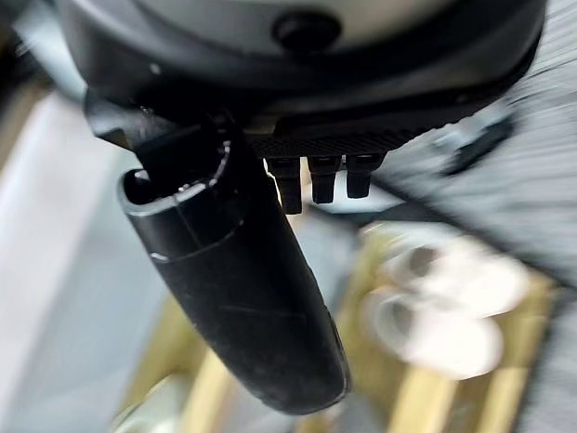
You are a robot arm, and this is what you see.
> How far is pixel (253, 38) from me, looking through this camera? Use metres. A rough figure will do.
Approximately 0.04 meters.
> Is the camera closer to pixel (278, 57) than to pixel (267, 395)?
Yes.
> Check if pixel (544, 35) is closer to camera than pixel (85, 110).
No.
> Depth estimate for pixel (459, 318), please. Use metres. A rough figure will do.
Approximately 0.42 meters.
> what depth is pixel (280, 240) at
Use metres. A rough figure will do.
Approximately 0.06 meters.
